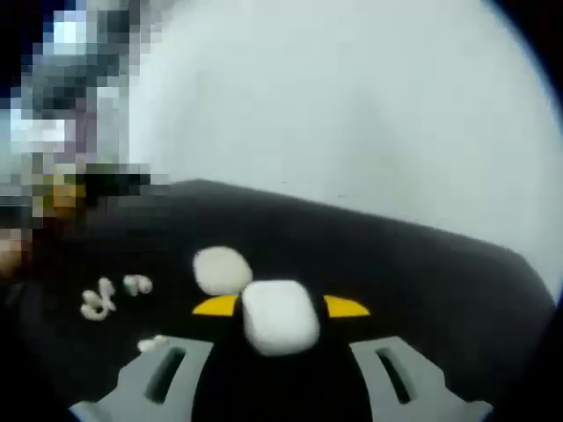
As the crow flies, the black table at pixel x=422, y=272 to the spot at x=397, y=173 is 26.3 cm.
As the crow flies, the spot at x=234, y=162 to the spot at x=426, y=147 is 57.6 cm.
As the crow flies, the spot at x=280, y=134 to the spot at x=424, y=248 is 45.3 cm.
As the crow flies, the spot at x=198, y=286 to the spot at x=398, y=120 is 48.1 cm.
